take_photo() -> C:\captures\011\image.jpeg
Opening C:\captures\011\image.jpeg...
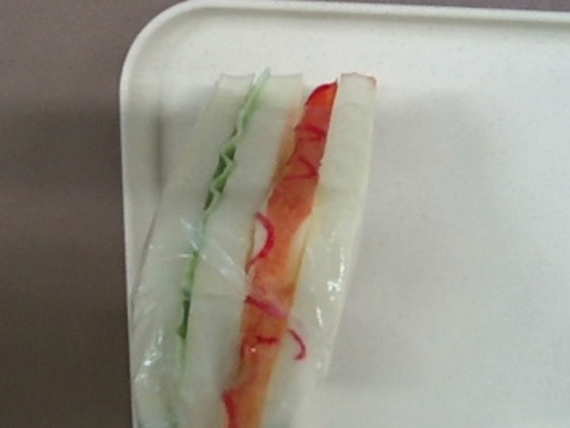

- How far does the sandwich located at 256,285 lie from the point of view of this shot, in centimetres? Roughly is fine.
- about 15 centimetres
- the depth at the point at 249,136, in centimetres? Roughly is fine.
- about 18 centimetres
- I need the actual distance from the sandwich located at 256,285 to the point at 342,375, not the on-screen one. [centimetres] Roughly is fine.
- about 12 centimetres
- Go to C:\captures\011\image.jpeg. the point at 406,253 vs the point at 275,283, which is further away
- the point at 406,253
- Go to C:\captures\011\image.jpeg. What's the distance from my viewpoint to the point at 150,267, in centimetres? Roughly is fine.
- about 15 centimetres
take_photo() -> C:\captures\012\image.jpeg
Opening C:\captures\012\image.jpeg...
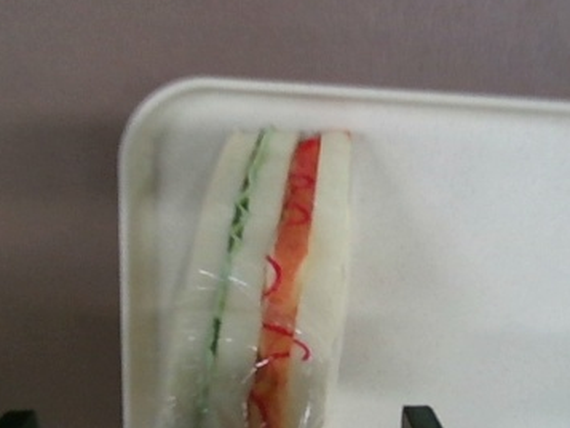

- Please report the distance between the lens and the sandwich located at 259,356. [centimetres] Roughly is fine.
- about 19 centimetres
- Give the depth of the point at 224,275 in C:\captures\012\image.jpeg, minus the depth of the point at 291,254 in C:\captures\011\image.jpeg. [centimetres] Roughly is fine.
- 5 centimetres
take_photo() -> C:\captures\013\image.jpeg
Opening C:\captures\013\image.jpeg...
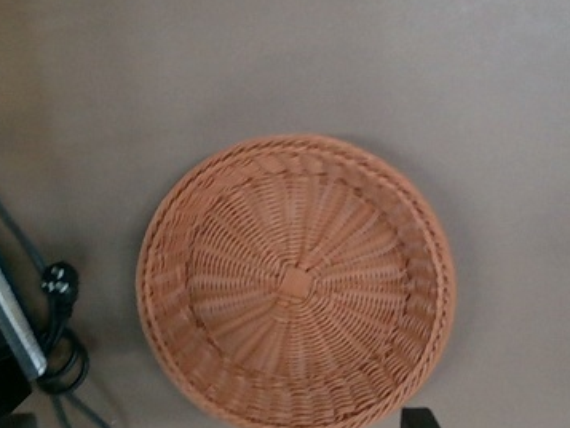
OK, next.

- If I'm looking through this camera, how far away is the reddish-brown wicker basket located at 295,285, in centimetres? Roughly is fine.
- about 61 centimetres
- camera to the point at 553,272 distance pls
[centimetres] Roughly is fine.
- about 60 centimetres
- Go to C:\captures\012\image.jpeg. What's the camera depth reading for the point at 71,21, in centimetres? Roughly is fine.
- about 24 centimetres
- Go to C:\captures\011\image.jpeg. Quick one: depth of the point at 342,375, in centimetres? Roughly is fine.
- about 25 centimetres
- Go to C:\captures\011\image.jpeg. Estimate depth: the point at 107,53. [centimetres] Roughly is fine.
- about 23 centimetres
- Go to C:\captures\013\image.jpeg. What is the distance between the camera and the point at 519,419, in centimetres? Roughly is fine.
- about 63 centimetres
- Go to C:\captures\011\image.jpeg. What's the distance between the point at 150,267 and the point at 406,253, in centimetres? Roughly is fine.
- about 11 centimetres
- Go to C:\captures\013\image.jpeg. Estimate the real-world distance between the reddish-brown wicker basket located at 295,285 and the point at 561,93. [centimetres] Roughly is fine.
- about 31 centimetres
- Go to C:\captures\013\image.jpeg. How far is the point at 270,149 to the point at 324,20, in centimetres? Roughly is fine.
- about 14 centimetres
